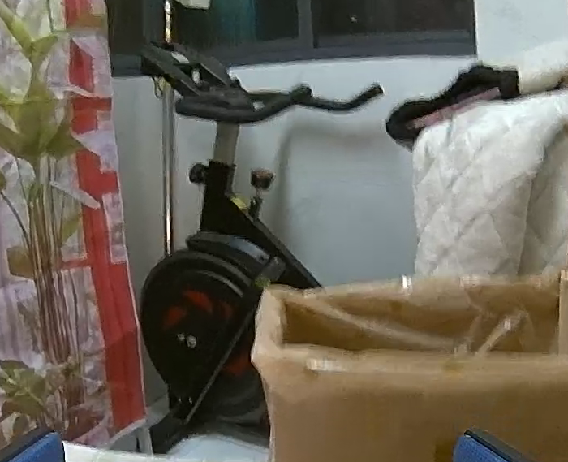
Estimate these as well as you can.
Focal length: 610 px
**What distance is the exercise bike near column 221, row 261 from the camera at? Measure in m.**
Roughly 1.435 m

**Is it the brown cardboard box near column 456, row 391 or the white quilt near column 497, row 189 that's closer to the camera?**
The brown cardboard box

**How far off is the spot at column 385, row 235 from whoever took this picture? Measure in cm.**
Roughly 156.5 cm

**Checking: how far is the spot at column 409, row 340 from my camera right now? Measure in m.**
Roughly 0.570 m

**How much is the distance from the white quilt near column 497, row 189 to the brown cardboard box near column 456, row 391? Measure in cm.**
Roughly 63.2 cm

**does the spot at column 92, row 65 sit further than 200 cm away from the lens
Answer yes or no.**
No

